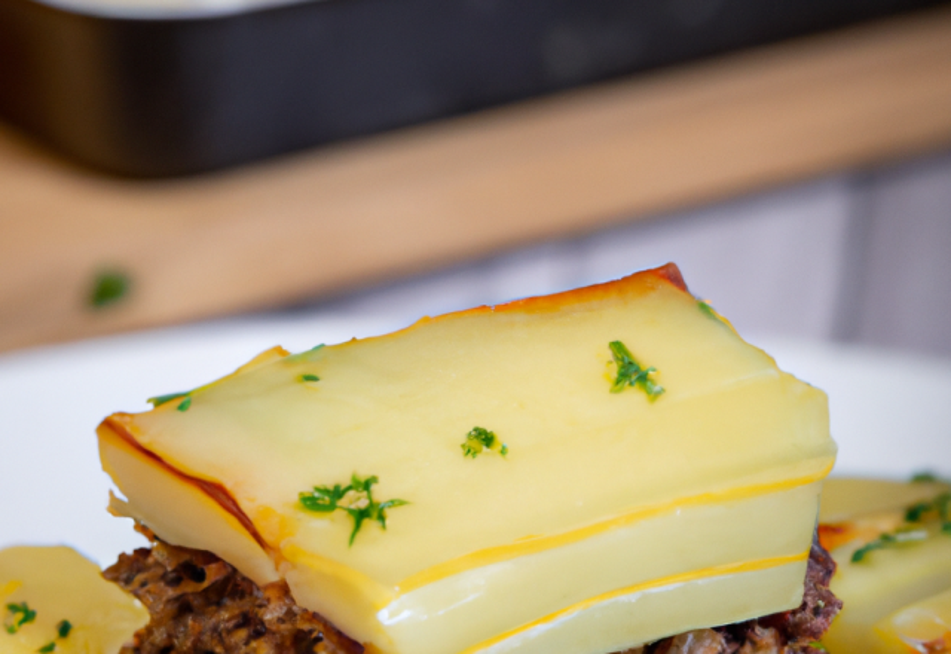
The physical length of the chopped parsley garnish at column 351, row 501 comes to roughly 0.012 m.
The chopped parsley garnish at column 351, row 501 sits 0.182 m from the camera.
